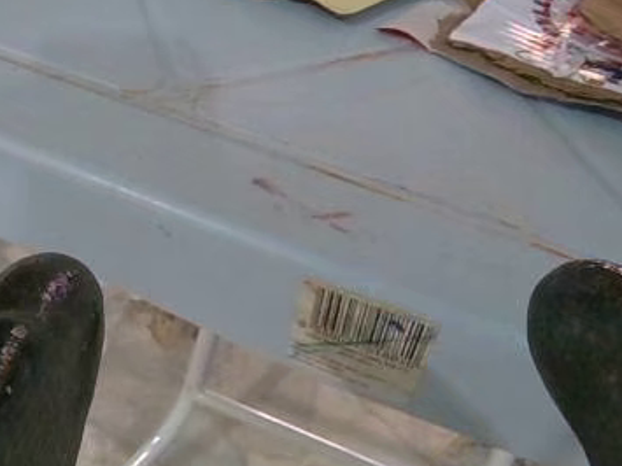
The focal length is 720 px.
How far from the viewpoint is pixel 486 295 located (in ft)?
0.55

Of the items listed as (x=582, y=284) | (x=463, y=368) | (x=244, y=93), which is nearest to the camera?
(x=582, y=284)

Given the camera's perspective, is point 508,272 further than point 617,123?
No

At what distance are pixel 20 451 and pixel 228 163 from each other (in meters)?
0.13

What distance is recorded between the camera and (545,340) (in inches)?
4.06

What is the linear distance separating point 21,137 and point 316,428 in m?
0.81

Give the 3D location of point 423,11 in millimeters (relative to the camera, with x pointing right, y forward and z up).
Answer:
(40, 257, 80)

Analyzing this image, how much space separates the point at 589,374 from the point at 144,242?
0.12 m

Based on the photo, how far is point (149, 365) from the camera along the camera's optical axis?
96.5 cm

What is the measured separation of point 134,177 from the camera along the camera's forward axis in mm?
178

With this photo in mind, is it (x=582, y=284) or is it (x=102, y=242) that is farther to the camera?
(x=102, y=242)

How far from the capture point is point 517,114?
0.724 feet

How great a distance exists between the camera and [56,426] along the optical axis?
7.8cm

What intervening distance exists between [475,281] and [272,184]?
0.183 feet

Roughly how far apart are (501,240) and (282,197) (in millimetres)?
56

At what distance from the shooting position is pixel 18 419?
0.07m

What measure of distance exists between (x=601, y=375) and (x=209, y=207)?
0.11 metres

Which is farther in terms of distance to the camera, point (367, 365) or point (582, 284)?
point (367, 365)

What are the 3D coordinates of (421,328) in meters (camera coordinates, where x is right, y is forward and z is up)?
(0.025, 0.162, -0.021)

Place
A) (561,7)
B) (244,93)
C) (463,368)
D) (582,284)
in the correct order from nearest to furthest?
(582,284), (463,368), (244,93), (561,7)

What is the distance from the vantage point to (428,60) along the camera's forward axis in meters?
0.24

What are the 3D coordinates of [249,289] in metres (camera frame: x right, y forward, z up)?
(-0.015, 0.173, -0.014)

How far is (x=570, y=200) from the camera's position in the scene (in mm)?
195
